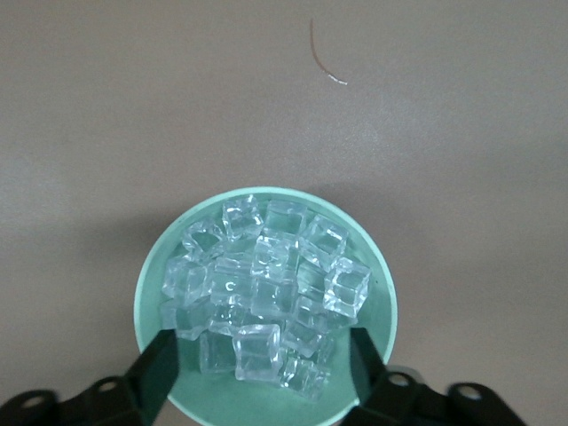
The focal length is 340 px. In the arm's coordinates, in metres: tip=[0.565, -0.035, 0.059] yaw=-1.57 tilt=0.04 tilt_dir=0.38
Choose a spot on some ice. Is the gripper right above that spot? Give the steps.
Ice: at (266, 297)
Where the gripper would land: (266, 317)
Error right in the picture ≈ 0.000 m
Error up in the picture ≈ 0.012 m
Picture right, in the arm's axes = (cos(yaw), sin(yaw)) = (cos(-1.57), sin(-1.57)) = (0.001, -1.000)
Picture up, in the arm's axes = (-sin(yaw), cos(yaw)) = (1.000, 0.001)
Move = error right × picture right + error up × picture up = 0.000 × (0.001, -1.000) + 0.012 × (1.000, 0.001) = (0.012, 0.000) m
Target = tip + move = (0.565, -0.035) + (0.012, 0.000) = (0.577, -0.035) m
Length of the move = √(0.012² + 0.000²) = 0.012 m
Lined up (within 0.02 m)? 0.012 < 0.02, so yes
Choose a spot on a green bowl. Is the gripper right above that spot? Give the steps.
Green bowl: at (152, 285)
Where the gripper would land: (266, 317)
Error right in the picture ≈ -0.059 m
Error up in the picture ≈ 0.022 m
Picture right, in the arm's axes = (cos(yaw), sin(yaw)) = (cos(-1.57), sin(-1.57)) = (0.001, -1.000)
Picture up, in the arm's axes = (-sin(yaw), cos(yaw)) = (1.000, 0.001)
Move = error right × picture right + error up × picture up = -0.059 × (0.001, -1.000) + 0.022 × (1.000, 0.001) = (0.022, 0.059) m
Target = tip + move = (0.565, -0.035) + (0.022, 0.059) = (0.587, 0.024) m
Length of the move = √(0.022² + 0.059²) = 0.063 m
Lined up (within 0.02 m)? 0.063 ≥ 0.02, so no
